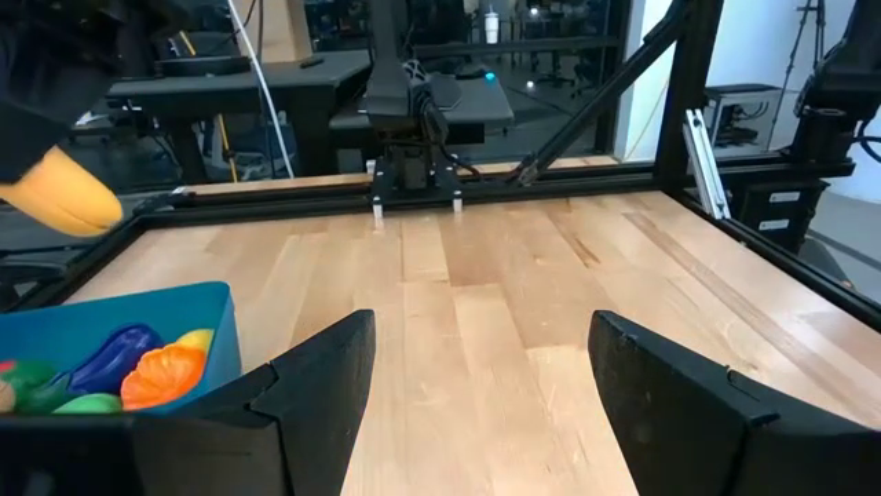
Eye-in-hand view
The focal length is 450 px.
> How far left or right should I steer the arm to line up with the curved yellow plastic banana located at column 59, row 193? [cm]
20.7 cm left.
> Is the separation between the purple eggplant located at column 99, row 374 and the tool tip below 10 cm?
Nope.
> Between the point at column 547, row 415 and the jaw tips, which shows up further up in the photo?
The jaw tips.
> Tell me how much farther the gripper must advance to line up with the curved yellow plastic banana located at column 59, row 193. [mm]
125 mm.
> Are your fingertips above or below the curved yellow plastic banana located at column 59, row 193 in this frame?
Below.
